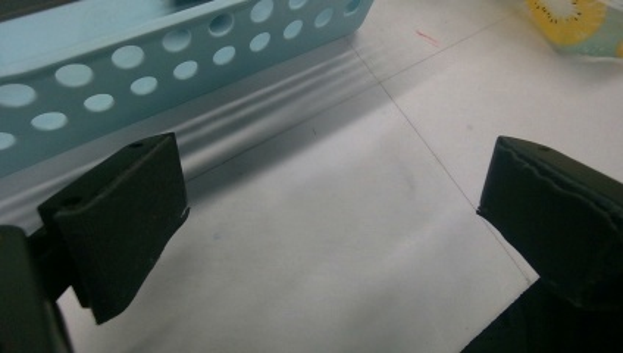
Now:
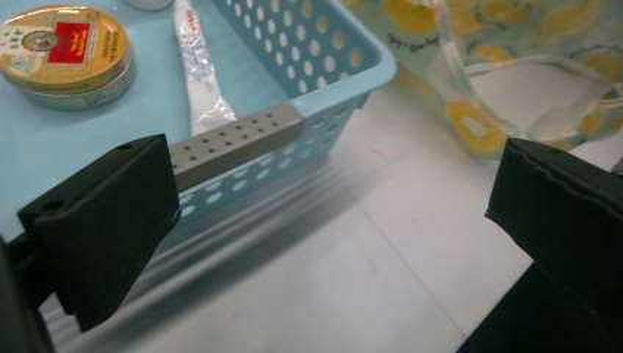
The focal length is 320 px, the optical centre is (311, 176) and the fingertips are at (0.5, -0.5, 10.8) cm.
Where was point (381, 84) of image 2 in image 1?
out of view
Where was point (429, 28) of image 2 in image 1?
out of view
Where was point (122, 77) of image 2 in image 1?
out of view
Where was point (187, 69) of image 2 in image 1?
out of view
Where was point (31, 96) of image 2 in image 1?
out of view
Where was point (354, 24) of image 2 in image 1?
out of view
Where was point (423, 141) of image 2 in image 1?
[490, 25]
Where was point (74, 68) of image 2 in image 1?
out of view
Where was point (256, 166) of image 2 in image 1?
[246, 21]
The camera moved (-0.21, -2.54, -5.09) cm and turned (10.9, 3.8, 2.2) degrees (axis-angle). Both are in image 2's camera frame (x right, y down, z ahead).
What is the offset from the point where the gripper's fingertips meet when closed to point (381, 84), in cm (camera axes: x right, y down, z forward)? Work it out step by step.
Match in image 1: out of view, so can't triangulate
Estimated depth: about 14.4 cm
Right of the camera = (x - centre x) * depth / focal length = (381 - 311) * 14.4 / 320 = 3.1 cm
Down from the camera = (y - centre y) * depth / focal length = (84 - 176) * 14.4 / 320 = -4.1 cm
From the fingertips = (right, down, depth) - fingertips = (3.1, -4.1, 14.4) - (0.5, -0.5, 10.8) = (2.6, -3.6, 3.6) cm
Between the fingers? no
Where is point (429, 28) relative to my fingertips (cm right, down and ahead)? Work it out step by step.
Match in image 1: out of view, so can't triangulate
Estimated depth: about 20.3 cm
Right of the camera: about 7.6 cm
Down from the camera: about -9.5 cm
From the fingertips = (right, down, depth) - fingertips = (7.6, -9.5, 20.3) - (0.5, -0.5, 10.8) = (7.1, -9.0, 9.5) cm
Between the fingers? no
